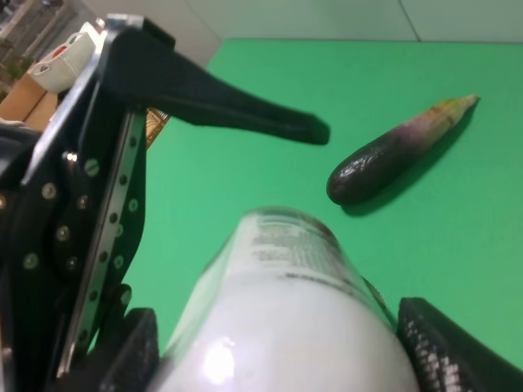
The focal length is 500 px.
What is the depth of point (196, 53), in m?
1.009
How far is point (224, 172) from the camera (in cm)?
69.0
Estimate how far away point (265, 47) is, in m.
0.793
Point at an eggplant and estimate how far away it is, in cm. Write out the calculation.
Location: (380, 161)
Edge pixels: (330, 198), (471, 94)
Size in the image = sqrt((471 - 330)**2 + (198 - 94)**2) = 175 px
Actual size ~ 17.5 cm
Depth = focal length * actual size / size in the image = 500 * 17.5 / 175 = 50.0 cm
